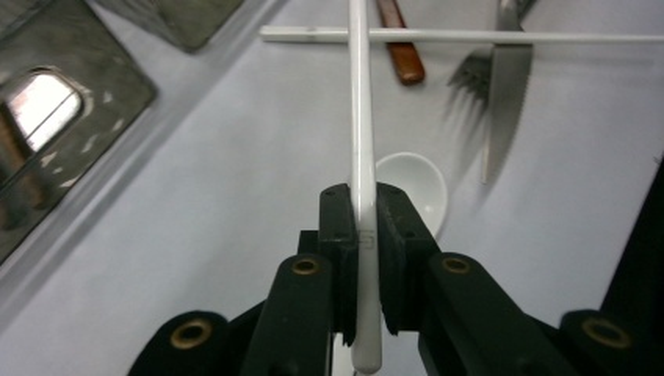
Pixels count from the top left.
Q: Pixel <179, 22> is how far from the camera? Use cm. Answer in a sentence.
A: Along the camera's viewing axis, pixel <179, 22> is 19.0 centimeters out.
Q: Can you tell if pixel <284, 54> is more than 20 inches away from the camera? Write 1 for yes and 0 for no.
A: 0
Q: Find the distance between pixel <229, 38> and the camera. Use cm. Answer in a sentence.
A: In camera coordinates, pixel <229, 38> has a depth of 21.6 centimeters.
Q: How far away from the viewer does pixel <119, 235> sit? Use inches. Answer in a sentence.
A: From where the picture was taken, pixel <119, 235> is about 7.0 inches away.
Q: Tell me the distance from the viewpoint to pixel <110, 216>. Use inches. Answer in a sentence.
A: In this image, the depth of pixel <110, 216> is roughly 7.2 inches.
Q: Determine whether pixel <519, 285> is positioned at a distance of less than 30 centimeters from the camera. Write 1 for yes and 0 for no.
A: 1
